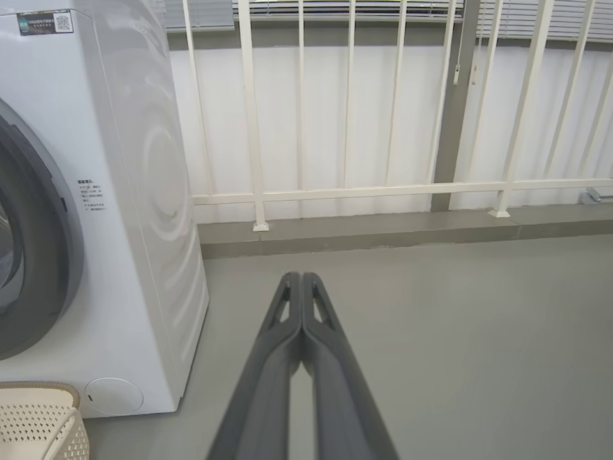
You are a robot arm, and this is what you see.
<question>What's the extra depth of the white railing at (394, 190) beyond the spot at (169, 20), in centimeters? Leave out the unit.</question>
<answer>29.1</answer>
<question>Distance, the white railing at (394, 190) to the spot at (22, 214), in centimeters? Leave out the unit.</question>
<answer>118.7</answer>
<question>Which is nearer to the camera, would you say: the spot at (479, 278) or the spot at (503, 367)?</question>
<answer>spot at (503, 367)</answer>
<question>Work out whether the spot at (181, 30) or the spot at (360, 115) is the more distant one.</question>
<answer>spot at (360, 115)</answer>
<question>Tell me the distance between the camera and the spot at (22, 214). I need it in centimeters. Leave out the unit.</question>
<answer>39.0</answer>
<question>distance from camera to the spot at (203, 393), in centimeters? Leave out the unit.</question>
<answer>64.9</answer>
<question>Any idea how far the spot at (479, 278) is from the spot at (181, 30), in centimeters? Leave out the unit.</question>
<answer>130.8</answer>
